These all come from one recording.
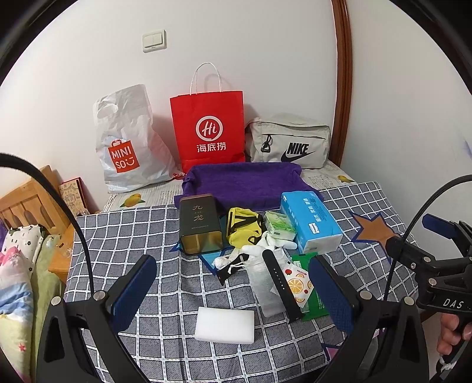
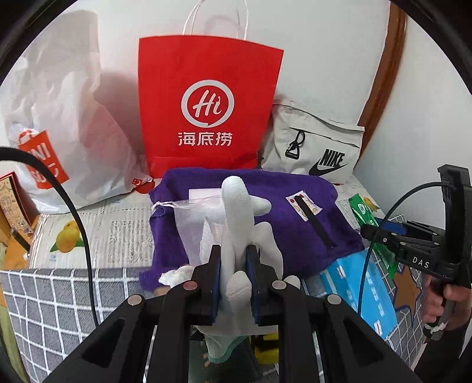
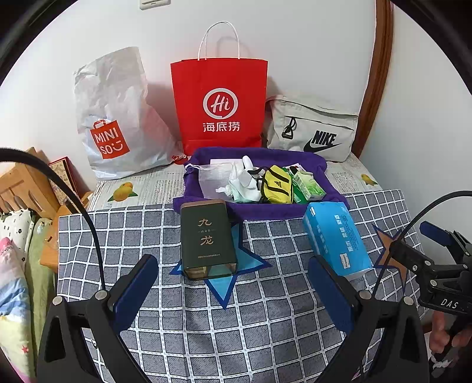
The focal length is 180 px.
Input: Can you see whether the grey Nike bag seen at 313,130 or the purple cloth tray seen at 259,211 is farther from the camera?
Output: the grey Nike bag
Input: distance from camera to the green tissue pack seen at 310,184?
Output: about 383 millimetres
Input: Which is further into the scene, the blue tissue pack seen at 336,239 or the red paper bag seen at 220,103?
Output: the red paper bag
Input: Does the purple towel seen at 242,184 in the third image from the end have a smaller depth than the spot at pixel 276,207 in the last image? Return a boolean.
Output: false
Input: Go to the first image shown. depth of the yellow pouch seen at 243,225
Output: about 388 millimetres
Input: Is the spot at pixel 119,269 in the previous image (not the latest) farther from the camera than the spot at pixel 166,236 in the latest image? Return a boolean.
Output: false
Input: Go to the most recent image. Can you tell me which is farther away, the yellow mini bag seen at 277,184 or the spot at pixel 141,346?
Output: the yellow mini bag seen at 277,184
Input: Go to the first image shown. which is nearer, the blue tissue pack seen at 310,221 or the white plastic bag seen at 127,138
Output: the blue tissue pack
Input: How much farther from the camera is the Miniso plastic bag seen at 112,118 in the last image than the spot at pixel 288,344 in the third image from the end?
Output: 86 millimetres
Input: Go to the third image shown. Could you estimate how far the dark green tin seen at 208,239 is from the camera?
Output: about 263 millimetres
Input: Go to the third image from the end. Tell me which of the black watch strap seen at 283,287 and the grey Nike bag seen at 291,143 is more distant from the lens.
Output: the grey Nike bag
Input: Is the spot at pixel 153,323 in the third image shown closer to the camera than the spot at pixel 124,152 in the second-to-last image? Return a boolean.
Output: true
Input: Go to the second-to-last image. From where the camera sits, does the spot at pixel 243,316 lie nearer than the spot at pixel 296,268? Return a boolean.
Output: true
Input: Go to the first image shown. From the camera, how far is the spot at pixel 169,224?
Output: about 413 millimetres
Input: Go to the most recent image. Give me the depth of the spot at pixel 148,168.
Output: about 437 millimetres
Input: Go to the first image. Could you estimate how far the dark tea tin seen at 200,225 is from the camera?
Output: about 332 millimetres
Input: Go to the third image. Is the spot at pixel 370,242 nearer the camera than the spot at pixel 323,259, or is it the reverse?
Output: the spot at pixel 323,259
